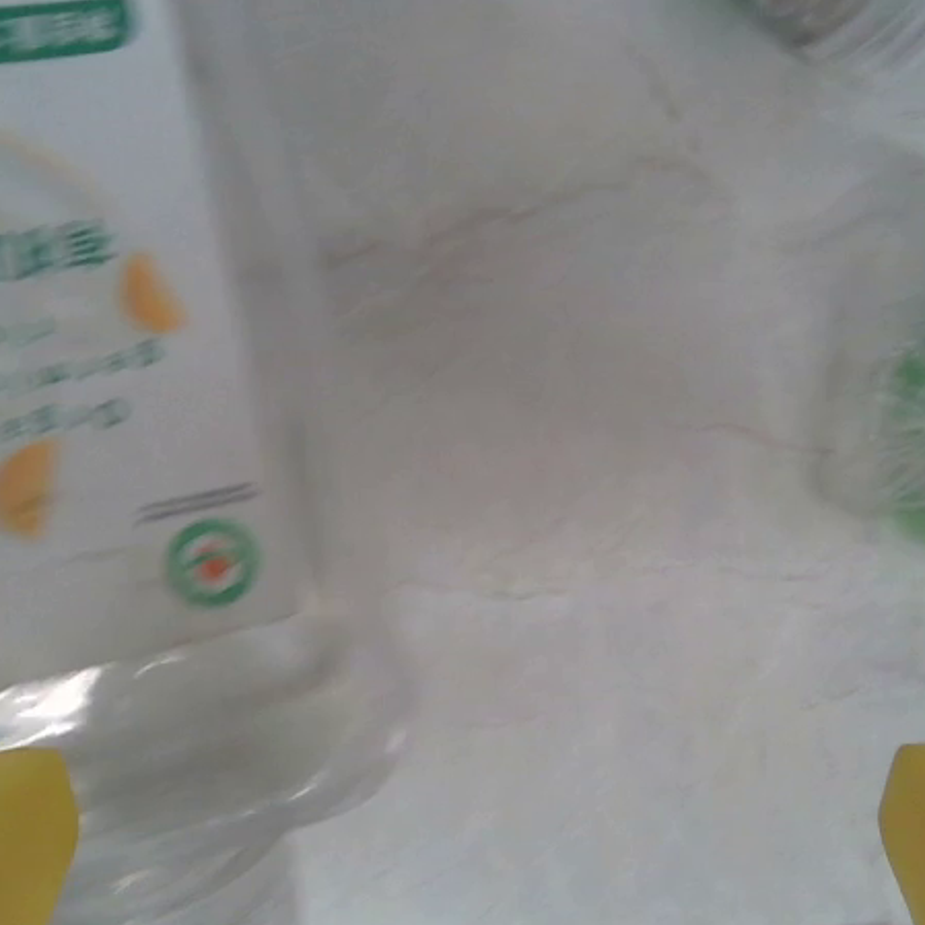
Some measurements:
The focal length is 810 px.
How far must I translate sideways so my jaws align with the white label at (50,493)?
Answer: left by 52 millimeters
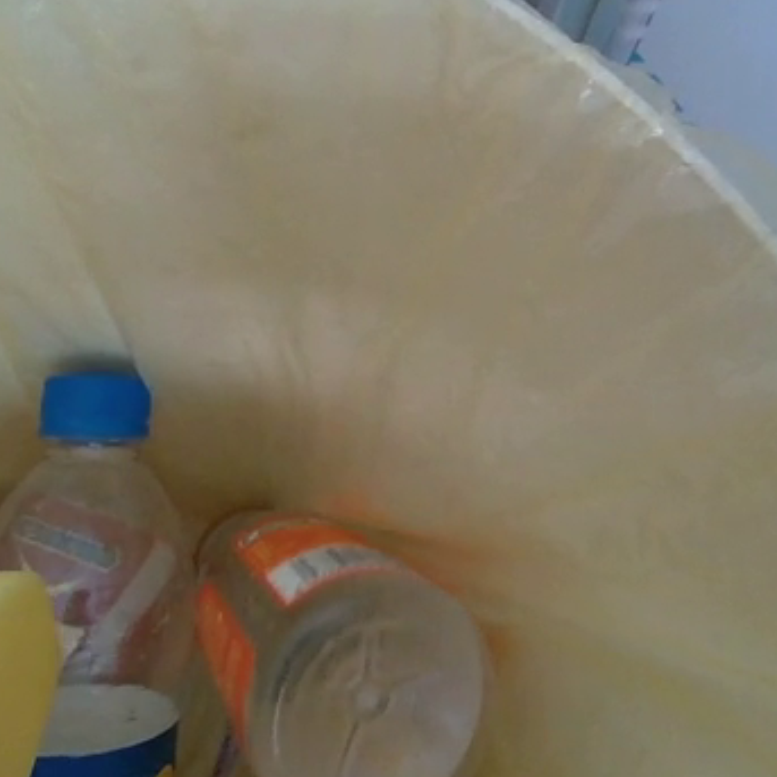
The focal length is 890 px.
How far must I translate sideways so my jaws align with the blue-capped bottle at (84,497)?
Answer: left by 94 millimeters
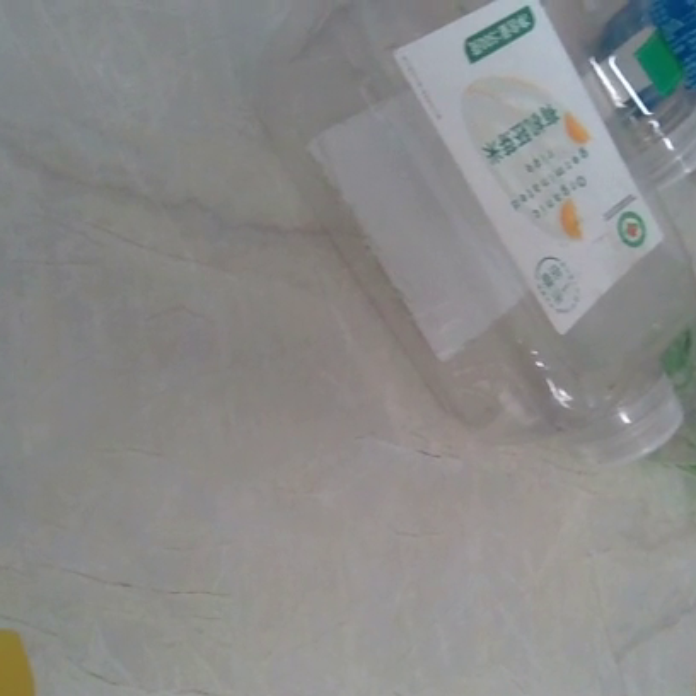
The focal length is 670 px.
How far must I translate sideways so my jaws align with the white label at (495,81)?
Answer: right by 37 millimeters
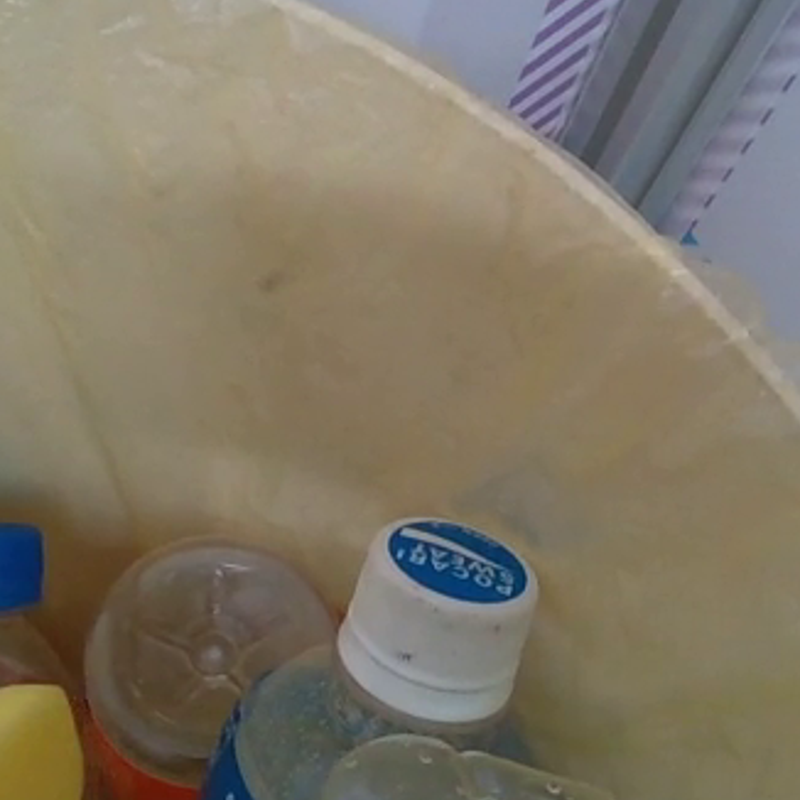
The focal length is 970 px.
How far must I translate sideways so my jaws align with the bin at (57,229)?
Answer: left by 68 millimeters
